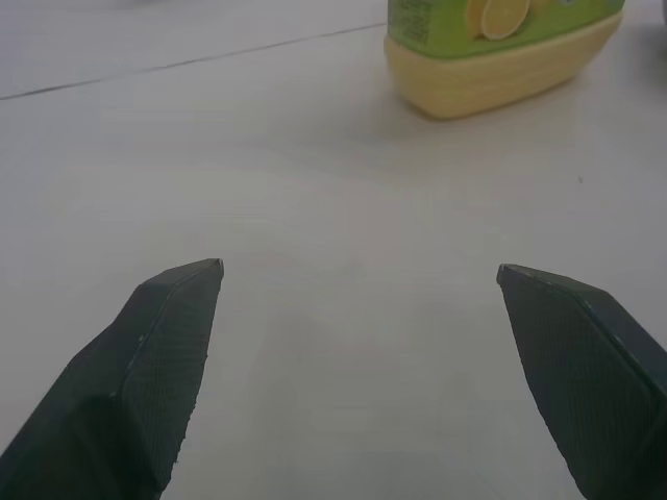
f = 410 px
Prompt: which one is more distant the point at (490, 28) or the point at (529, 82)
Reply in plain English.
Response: Looks like the point at (529, 82).

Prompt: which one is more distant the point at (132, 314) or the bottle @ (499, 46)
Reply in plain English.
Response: Looks like the bottle @ (499, 46).

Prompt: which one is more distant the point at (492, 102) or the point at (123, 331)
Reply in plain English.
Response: Looks like the point at (492, 102).

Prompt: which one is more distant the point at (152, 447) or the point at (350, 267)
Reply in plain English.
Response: Looks like the point at (350, 267).

